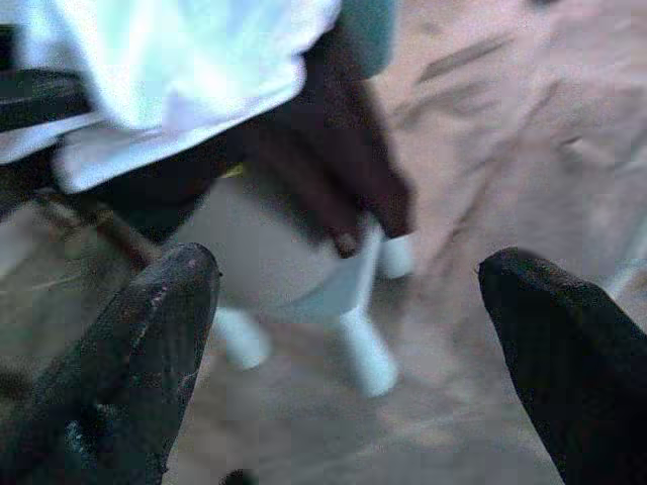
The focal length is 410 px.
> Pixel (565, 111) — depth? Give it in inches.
~40.4 inches
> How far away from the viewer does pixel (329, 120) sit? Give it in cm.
~32.9 centimeters
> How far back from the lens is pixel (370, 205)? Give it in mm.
~408 millimeters
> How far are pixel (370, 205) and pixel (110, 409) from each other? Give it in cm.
~36.4 centimeters
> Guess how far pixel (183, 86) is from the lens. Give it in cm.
~22.9 centimeters
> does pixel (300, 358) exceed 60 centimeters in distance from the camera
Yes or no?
Yes
